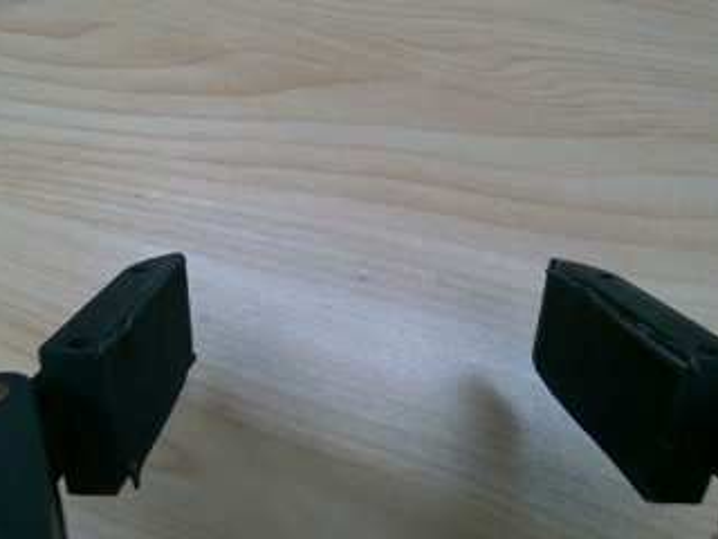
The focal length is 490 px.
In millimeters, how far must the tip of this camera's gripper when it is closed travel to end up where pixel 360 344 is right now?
13

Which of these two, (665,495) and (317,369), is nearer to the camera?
(665,495)

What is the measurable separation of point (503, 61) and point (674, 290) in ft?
0.313

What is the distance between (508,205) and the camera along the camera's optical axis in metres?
0.143

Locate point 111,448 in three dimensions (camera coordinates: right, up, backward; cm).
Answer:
(-3.4, -2.4, -6.3)

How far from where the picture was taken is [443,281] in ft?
0.421

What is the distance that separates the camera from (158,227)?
13.1cm

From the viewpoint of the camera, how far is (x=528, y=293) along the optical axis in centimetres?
12.8

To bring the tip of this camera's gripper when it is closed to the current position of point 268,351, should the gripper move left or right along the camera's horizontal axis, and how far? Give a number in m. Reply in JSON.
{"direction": "left", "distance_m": 0.022}

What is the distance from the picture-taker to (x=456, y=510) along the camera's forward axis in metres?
0.101

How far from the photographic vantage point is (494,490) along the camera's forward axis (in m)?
0.104

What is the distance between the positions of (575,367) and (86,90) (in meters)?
0.165

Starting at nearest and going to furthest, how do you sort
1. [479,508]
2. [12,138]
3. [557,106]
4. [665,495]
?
[665,495] < [479,508] < [12,138] < [557,106]

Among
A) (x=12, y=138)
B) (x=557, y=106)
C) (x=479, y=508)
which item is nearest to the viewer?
(x=479, y=508)

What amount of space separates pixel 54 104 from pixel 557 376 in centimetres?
16.7

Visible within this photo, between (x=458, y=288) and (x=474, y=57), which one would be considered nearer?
(x=458, y=288)

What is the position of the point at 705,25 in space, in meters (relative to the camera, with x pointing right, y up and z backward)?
(0.131, 0.092, -0.194)

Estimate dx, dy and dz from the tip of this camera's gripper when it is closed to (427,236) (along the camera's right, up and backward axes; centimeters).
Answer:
(1.8, 1.5, -2.3)

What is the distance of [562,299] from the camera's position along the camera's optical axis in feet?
0.292

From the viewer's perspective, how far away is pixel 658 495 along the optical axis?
72 millimetres

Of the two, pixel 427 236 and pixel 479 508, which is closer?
pixel 479 508

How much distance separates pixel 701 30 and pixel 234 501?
227 mm

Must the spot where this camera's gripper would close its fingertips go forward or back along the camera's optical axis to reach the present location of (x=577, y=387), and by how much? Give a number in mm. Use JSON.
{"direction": "back", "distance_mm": 27}

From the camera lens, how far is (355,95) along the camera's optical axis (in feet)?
0.533

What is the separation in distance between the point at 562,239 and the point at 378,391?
68 millimetres

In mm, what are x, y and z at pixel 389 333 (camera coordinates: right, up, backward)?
(7, -16, -120)

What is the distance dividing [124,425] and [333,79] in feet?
0.442
